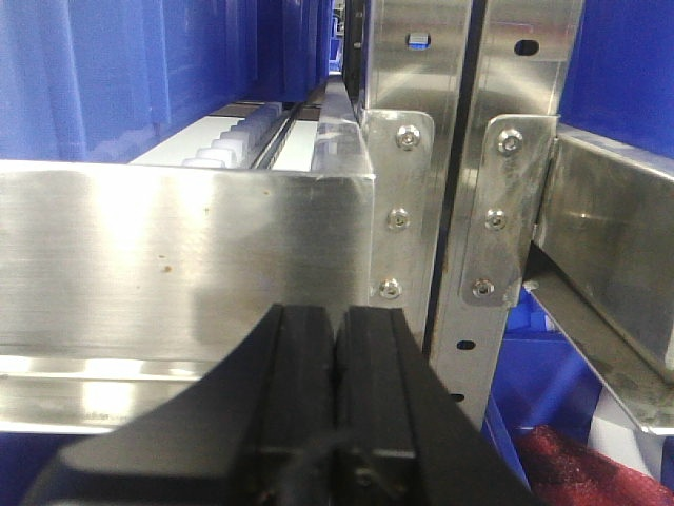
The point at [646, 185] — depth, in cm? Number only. 23
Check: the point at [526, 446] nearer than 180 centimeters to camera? Yep
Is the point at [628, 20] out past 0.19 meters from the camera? Yep
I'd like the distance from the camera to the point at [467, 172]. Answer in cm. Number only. 27
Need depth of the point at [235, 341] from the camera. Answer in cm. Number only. 19
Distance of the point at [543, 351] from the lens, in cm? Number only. 86
